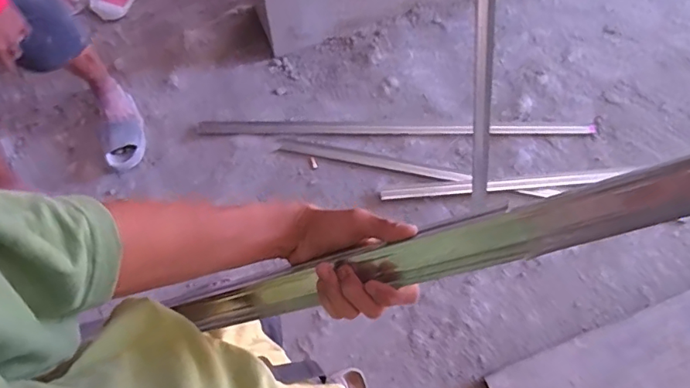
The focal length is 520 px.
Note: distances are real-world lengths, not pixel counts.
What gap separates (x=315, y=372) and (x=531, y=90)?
132.0 centimetres

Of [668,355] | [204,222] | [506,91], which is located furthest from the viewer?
[506,91]

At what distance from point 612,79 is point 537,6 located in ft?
1.110

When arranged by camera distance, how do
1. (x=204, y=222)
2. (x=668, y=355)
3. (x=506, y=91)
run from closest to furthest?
(x=204, y=222), (x=668, y=355), (x=506, y=91)

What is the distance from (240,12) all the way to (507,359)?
129.7 centimetres

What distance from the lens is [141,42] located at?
1641 millimetres

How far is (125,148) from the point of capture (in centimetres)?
148.6

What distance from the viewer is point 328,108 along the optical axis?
155.9cm

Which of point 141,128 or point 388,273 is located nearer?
point 388,273

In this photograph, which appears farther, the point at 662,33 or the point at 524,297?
the point at 662,33

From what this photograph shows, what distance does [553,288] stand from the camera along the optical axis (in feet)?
4.707

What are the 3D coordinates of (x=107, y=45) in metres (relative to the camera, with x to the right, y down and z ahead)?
(-0.737, -0.463, 1.605)

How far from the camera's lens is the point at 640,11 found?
1.695m

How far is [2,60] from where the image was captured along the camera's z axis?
0.846 meters

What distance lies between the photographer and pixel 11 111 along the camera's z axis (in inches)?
59.97

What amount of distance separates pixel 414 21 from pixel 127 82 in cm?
91.6

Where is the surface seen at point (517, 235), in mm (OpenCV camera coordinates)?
(130, 31, 391)

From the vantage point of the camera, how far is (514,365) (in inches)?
52.01

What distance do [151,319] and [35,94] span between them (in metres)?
1.363

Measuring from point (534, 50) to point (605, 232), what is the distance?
1.456 m

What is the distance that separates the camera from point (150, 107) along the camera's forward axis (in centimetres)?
155.1

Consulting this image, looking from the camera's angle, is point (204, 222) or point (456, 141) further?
point (456, 141)

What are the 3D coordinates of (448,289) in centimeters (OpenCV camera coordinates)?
(28.5, 26.4, 142.6)
